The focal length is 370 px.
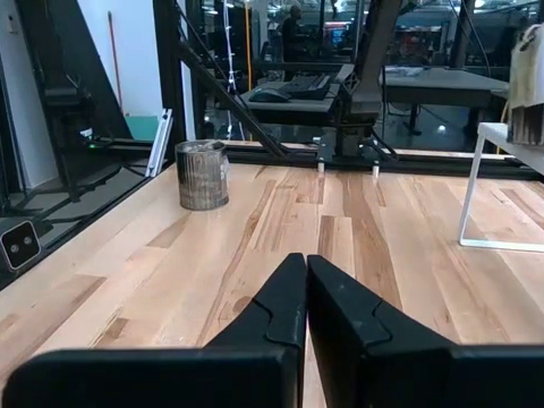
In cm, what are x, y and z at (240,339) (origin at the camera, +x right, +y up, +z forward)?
(-0.5, -2.2, 5.9)

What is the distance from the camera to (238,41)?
254.9cm

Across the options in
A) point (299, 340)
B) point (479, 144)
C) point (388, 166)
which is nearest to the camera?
point (299, 340)

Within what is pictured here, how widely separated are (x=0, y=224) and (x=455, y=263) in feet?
1.68

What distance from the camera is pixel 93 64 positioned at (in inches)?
89.65

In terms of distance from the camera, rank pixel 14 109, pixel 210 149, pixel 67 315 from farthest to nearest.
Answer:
pixel 14 109 → pixel 210 149 → pixel 67 315

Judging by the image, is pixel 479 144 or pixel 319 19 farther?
pixel 319 19

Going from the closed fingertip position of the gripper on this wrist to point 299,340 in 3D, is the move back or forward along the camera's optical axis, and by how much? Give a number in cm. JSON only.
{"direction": "back", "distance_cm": 4.9}

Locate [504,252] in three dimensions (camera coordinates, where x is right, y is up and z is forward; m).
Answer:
(0.292, -0.060, 0.455)

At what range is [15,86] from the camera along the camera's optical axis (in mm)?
2646

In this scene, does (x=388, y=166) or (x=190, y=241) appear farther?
(x=388, y=166)

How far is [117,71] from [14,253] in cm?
279.9

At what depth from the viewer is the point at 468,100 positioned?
99.6 cm

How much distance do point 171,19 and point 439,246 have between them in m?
0.59

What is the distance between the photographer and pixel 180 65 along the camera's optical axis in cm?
71.7

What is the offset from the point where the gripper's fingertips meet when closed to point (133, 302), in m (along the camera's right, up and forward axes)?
(-0.148, -0.077, 0.253)

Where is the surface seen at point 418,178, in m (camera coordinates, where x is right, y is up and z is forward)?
(0.282, 0.049, 0.705)

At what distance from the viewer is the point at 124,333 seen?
322mm

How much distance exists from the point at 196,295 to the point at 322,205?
27.5cm

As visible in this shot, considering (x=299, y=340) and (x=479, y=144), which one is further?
(x=479, y=144)

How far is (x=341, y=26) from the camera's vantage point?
2802 mm

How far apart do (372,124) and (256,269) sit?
433mm

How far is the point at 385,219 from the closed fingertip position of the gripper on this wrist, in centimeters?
45.9

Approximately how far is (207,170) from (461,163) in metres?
0.53

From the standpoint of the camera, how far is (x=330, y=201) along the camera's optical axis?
1.959 feet

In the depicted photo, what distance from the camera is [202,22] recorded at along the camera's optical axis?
78.8 centimetres

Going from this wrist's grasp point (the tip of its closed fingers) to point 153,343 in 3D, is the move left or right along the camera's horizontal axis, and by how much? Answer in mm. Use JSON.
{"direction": "left", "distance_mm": 112}
